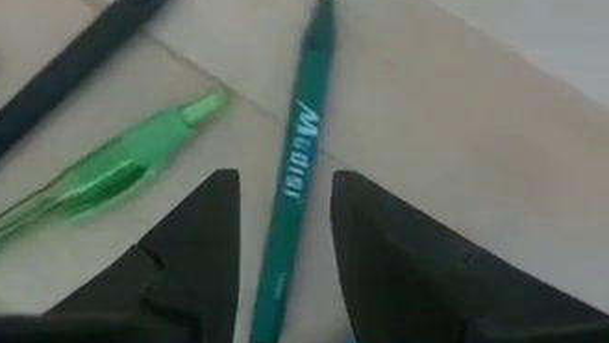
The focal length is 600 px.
(1) For the black pen @ (130, 12), what's the left/right correction for the gripper? Measure in centimetres.
Solution: left: 3.6
(2) In a straight line, how far is the green pen @ (308, 106) from the fingertips? Measure in centimetres.
Solution: 4.0
(3) Would a 9.6 cm advance of the TCP along its approach vector fall short of the black pen @ (130, 12)? (yes/no)
Solution: no
